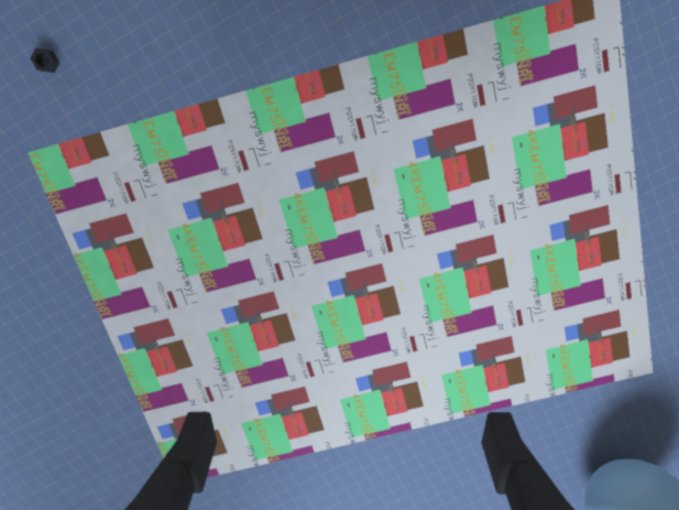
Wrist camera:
Looking through the camera, the ball seen at (636, 491) is about 237 mm away.
In this image, the depth of the surface at (127, 110) is roughly 218 mm.
Looking through the camera, the nut seen at (37, 60) is about 209 mm away.
The scene depth at the surface at (620, 125) is 221 mm.
The direct distance between the ball seen at (636, 491) and the nut seen at (37, 60) works out to 374 mm.
The distance from the camera to the surface at (247, 435) is 269 mm.
In the comparison between the surface at (595, 83) and the surface at (132, 425), the closer to the camera is the surface at (595, 83).
